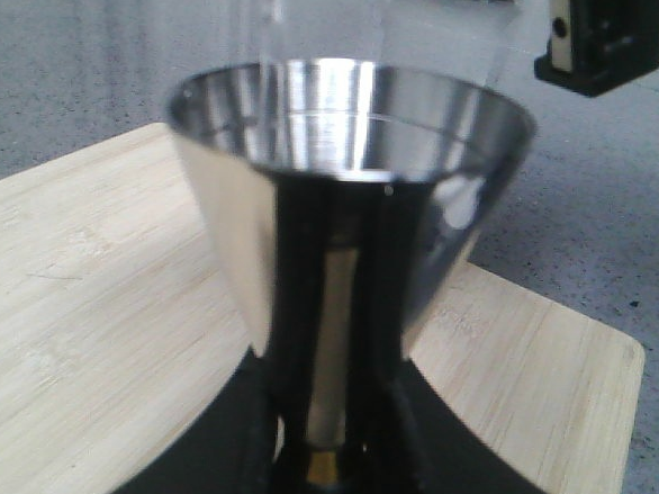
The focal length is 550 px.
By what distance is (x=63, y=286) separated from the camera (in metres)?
0.217

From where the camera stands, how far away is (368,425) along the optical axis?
0.272ft

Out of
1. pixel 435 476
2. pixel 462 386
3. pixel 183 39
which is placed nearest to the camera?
pixel 435 476

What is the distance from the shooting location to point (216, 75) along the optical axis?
0.366 feet

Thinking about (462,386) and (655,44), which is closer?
(655,44)

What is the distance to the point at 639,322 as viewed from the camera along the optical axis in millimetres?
269

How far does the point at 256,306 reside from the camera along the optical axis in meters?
0.075

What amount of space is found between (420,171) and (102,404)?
12.8cm

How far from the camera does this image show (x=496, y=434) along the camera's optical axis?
0.193 metres

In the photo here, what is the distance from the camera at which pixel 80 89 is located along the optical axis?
390 mm

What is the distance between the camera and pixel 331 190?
2.27 inches

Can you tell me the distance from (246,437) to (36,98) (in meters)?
0.369

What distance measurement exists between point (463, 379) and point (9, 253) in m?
0.186

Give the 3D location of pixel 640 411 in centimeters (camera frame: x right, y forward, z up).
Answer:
(12.2, 22.4, -6.4)

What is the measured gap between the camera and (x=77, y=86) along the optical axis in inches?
15.50

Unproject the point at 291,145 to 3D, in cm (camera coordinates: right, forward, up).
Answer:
(-0.9, 12.6, 2.3)

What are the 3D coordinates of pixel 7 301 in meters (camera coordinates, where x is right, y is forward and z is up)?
(-0.118, 0.207, -0.020)

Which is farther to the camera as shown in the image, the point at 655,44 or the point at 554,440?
the point at 554,440

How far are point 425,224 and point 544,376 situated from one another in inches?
7.00

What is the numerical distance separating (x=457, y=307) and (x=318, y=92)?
0.145 meters

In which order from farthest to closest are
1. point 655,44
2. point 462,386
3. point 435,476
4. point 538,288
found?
point 538,288
point 462,386
point 655,44
point 435,476

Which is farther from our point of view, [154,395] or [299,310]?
[154,395]
